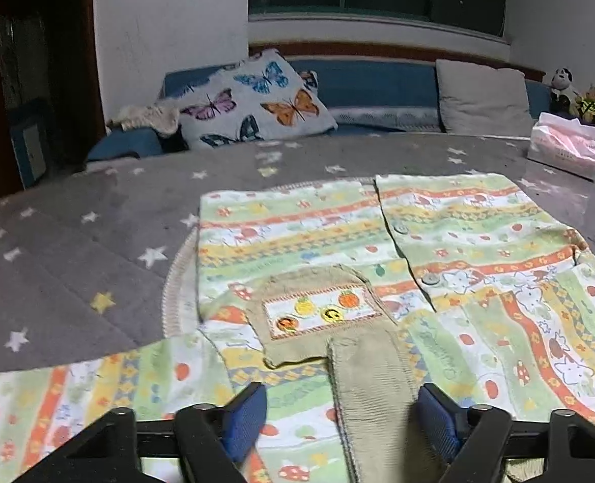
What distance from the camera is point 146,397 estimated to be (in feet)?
0.56

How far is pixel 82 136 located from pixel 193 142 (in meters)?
2.44

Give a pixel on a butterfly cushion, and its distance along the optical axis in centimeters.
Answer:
(259, 104), 146.8 centimeters

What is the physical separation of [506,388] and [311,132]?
1.46 metres

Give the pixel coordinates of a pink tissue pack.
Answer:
(567, 145)

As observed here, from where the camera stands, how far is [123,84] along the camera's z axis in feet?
5.57

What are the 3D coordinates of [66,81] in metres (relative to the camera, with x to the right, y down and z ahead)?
(-2.238, -1.609, 2.924)

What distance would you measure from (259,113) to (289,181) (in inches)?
45.05

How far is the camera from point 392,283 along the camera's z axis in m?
0.25

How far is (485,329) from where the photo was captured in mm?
189

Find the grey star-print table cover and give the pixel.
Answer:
[86, 227]

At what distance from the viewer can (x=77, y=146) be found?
3113 millimetres

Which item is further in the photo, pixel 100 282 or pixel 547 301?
pixel 100 282

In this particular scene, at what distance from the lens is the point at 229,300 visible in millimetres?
233

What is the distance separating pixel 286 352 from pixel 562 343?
0.16 metres

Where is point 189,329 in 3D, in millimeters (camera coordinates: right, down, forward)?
(-68, 52, 223)

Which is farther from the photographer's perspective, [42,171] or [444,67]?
[42,171]

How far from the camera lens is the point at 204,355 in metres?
0.19

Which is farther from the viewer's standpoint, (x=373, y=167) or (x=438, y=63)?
(x=438, y=63)

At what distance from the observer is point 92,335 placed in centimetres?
21.9
